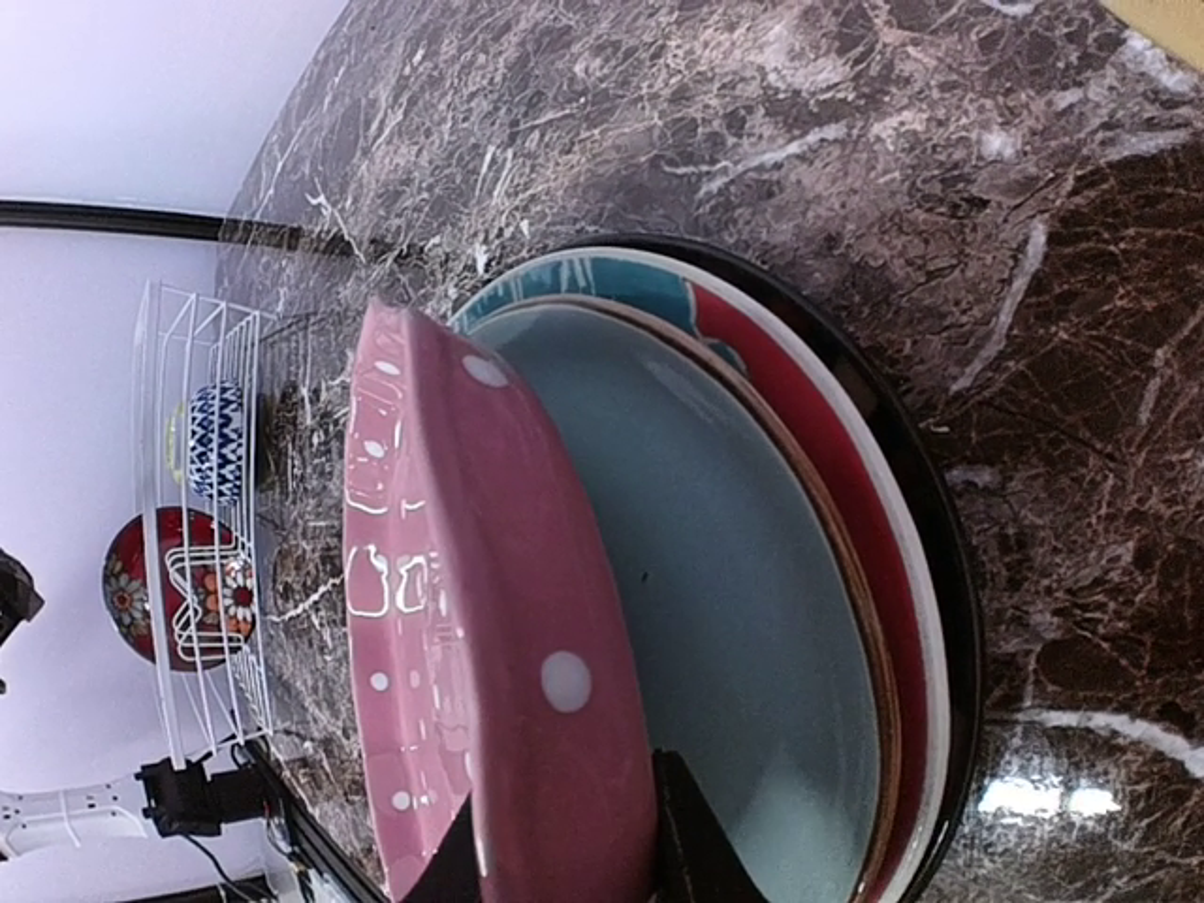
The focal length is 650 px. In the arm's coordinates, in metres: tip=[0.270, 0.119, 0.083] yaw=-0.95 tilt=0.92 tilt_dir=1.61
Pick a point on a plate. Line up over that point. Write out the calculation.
Plate: pixel (742, 625)
Spot straight below the gripper: (819, 666)
Error right in the picture ≈ 0.012 m, ignoring height (the point only appears left of the landing spot because of the viewpoint)
Error up in the picture ≈ 0.023 m
Picture right, in the arm's axes = (cos(yaw), sin(yaw)) = (cos(-0.95), sin(-0.95)) = (0.582, -0.813)
Picture up, in the arm's axes = (-sin(yaw), cos(yaw)) = (0.813, 0.582)
Move = error right * picture right + error up * picture up = 0.012 * (0.582, -0.813) + 0.023 * (0.813, 0.582) = (0.026, 0.004) m
Goal = tip + move = (0.270, 0.119) + (0.026, 0.004) = (0.296, 0.123) m
Length of the move = sqrt(0.026^2 + 0.004^2) = 0.026 m
Lined up before the move (within 0.02 m)? 0.026 >= 0.02, so no
